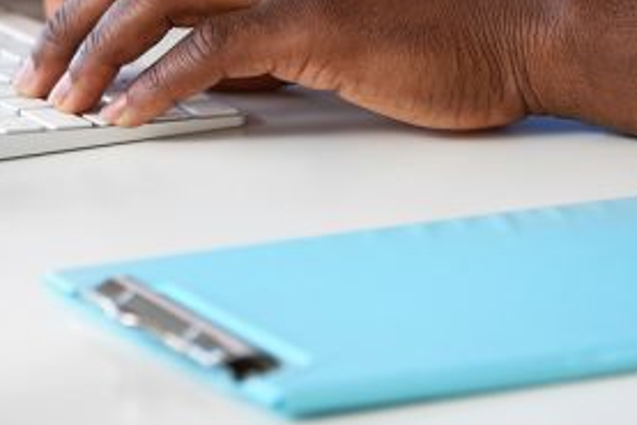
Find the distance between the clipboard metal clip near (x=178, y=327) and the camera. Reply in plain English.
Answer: The z-distance from the camera to the clipboard metal clip near (x=178, y=327) is 132 cm.
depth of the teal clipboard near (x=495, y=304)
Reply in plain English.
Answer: The distance from the camera to the teal clipboard near (x=495, y=304) is 133 cm.
